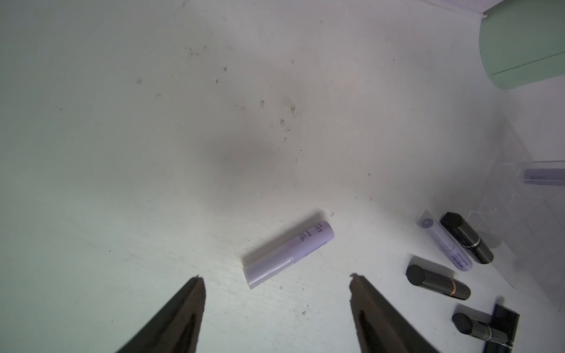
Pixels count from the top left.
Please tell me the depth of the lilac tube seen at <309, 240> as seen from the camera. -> 17 centimetres
